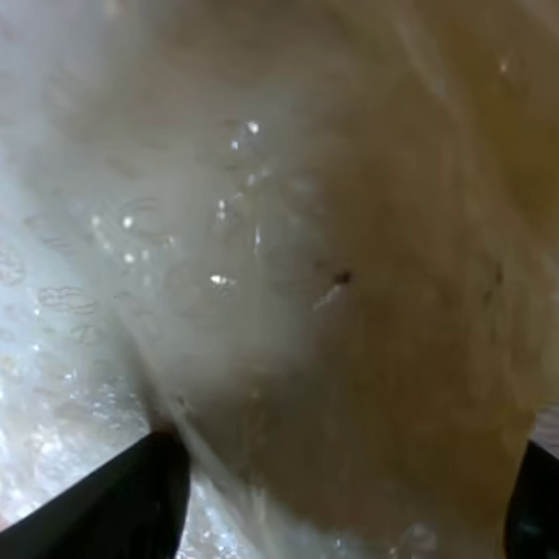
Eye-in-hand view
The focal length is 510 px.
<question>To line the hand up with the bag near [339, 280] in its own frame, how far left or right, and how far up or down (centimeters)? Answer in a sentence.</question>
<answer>Move 0.1 centimeters right and 3.3 centimeters up.</answer>
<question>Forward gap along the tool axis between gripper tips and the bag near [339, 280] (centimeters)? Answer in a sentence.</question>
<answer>It's 1.0 centimeters.</answer>
